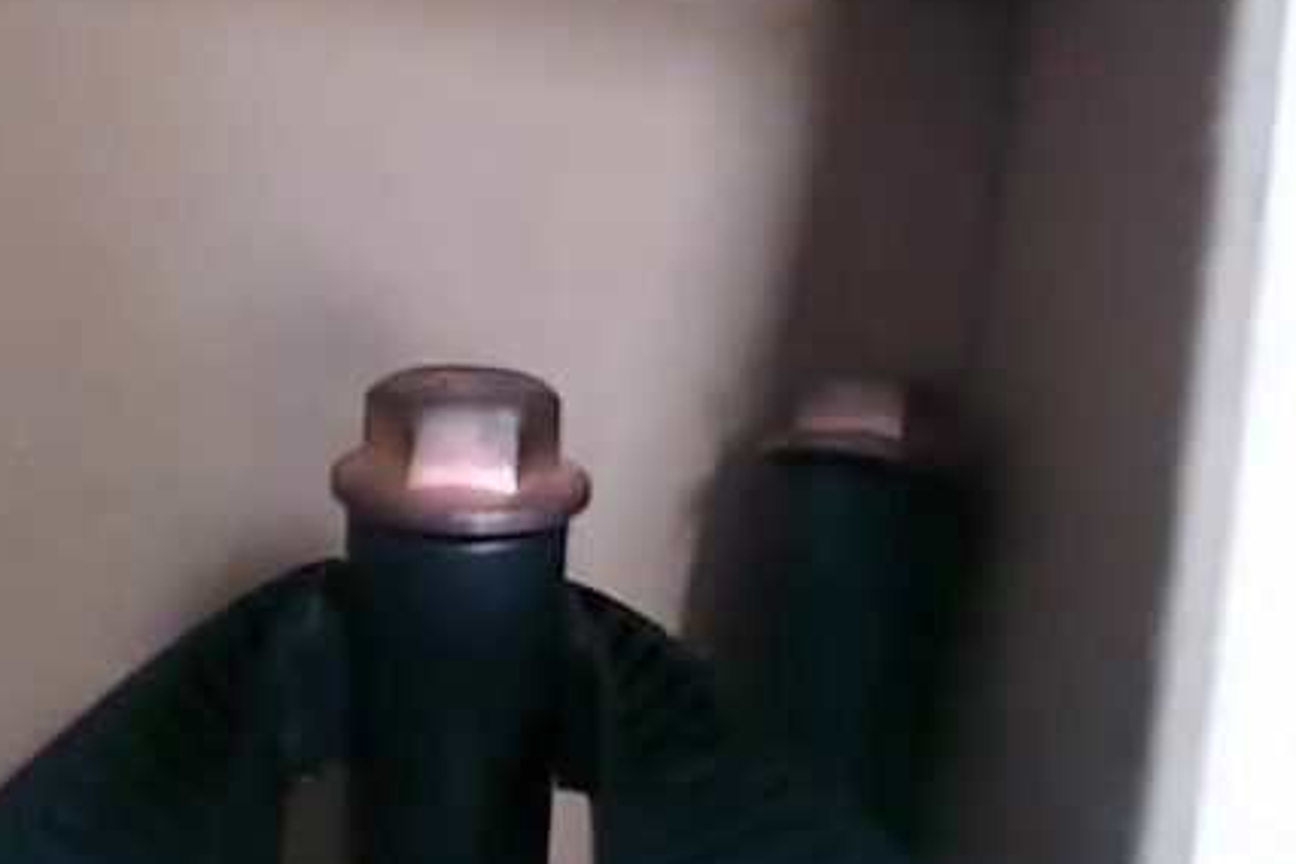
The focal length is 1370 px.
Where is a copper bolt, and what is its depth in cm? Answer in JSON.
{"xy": [460, 460], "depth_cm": 12.0}
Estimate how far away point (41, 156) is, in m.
0.179
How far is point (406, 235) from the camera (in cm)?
17.3
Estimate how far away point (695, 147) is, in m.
0.173
